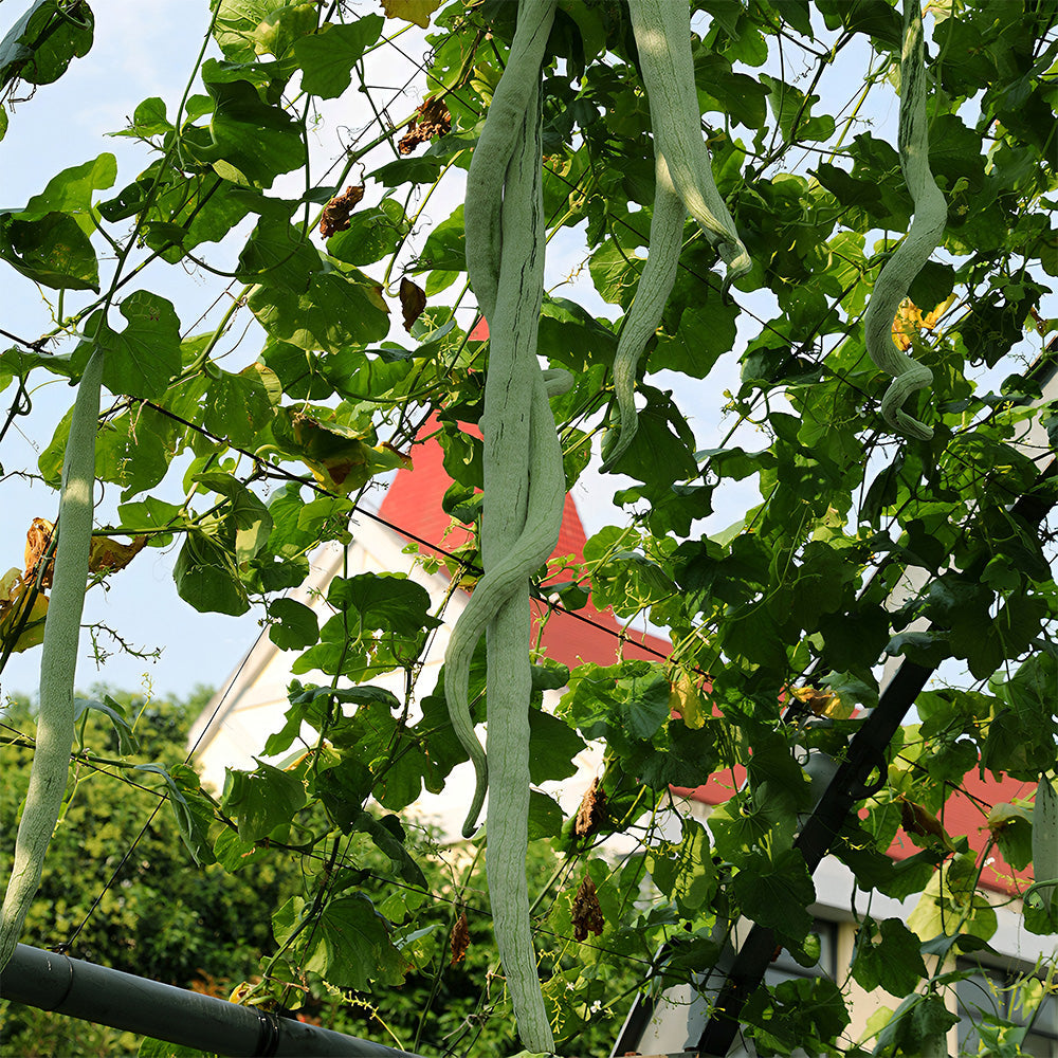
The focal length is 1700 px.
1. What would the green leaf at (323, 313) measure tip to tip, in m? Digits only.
0.15
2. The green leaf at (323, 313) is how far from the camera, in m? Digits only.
1.83
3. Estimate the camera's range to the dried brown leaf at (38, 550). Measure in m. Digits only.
1.62
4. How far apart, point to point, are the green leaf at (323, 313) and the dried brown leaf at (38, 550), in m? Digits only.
0.41
